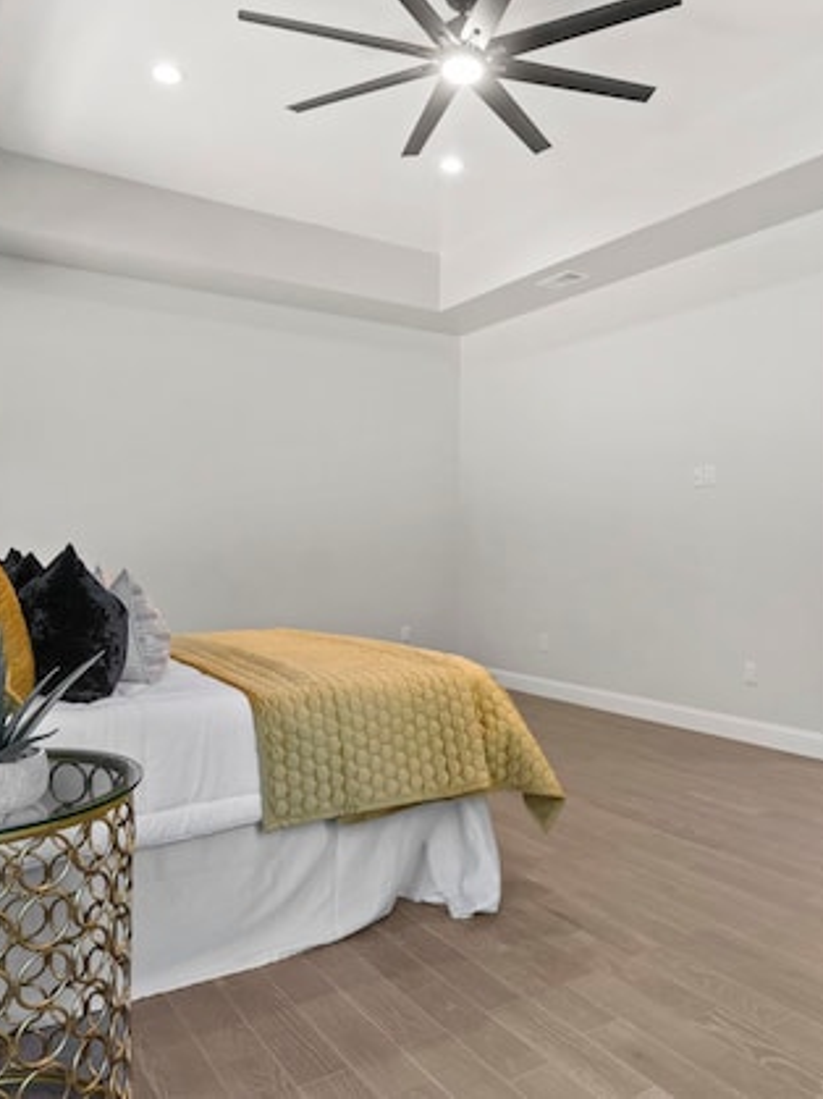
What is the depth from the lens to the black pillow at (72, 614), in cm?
222.5
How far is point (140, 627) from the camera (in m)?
2.527
